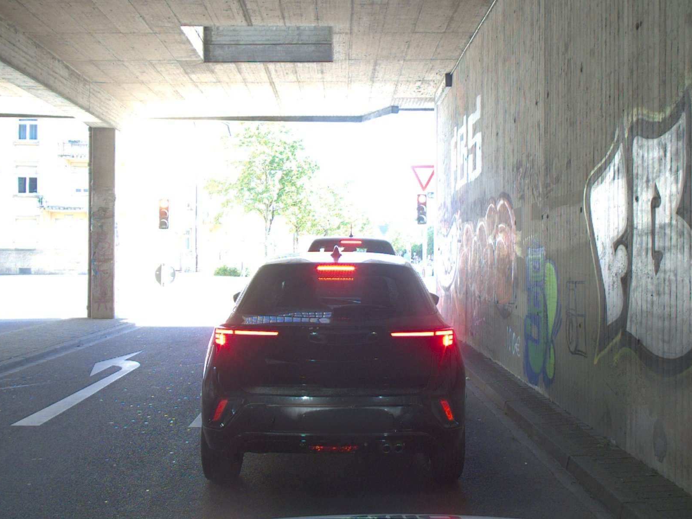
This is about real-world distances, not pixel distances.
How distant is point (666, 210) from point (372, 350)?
2231 millimetres

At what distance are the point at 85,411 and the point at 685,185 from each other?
566 centimetres

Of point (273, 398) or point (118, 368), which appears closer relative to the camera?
point (273, 398)

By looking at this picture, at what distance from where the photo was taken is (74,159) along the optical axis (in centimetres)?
4671

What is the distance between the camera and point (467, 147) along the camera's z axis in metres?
12.0

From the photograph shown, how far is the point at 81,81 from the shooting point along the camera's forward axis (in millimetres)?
13401

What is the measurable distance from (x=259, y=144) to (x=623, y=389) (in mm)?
51247

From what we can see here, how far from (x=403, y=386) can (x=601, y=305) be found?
247cm

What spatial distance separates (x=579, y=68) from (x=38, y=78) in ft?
29.0

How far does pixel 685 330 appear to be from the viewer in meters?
4.42

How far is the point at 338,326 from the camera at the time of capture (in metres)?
4.31

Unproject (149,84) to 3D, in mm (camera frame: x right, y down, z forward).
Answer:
(-3952, -3344, 14164)

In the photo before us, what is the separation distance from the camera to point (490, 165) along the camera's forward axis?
10225 millimetres

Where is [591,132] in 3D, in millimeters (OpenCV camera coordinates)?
(2170, -1075, 6117)

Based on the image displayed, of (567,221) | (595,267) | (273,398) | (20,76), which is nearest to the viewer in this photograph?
(273,398)

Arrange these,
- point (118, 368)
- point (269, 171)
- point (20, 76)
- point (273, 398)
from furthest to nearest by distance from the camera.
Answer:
point (269, 171)
point (20, 76)
point (118, 368)
point (273, 398)

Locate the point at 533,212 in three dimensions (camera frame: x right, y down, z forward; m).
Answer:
(2.15, -0.51, 7.93)

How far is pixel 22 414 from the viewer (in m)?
6.76

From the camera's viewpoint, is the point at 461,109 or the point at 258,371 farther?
the point at 461,109

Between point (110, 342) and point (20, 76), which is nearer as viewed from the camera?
point (20, 76)

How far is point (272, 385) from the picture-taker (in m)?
4.36

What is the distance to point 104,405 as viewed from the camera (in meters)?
7.14

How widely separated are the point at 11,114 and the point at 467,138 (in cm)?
1173
